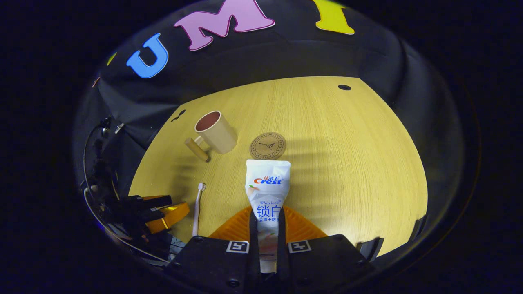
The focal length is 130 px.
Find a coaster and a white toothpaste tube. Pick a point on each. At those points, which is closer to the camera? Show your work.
Coaster: at (269, 144), depth ≈ 31.8 cm
White toothpaste tube: at (267, 178), depth ≈ 14.0 cm
Comparison: 14.0 < 31.8
Closer to the camera: white toothpaste tube
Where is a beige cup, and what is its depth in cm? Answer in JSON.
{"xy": [215, 131], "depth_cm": 28.3}
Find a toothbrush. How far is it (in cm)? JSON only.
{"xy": [200, 185], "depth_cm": 28.7}
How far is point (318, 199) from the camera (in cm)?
20.6
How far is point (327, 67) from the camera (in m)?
0.43
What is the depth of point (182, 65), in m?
0.42
